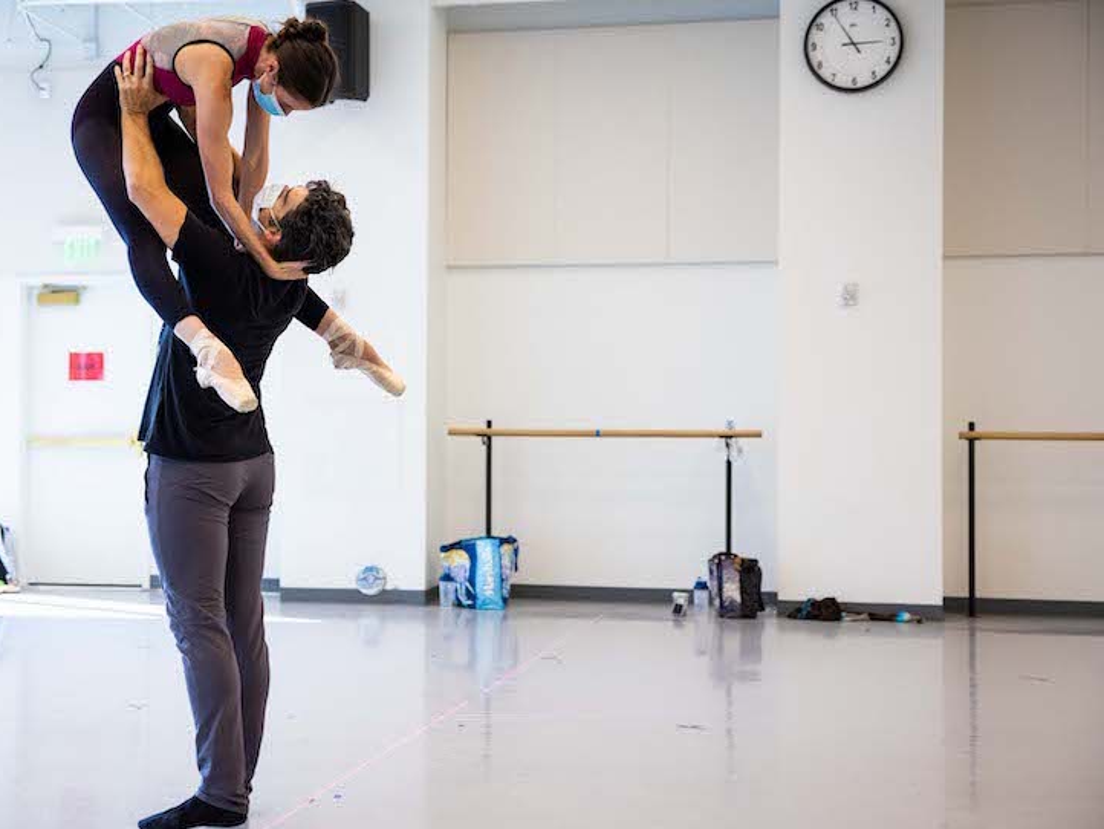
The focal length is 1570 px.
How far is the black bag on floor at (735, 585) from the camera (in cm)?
796.9
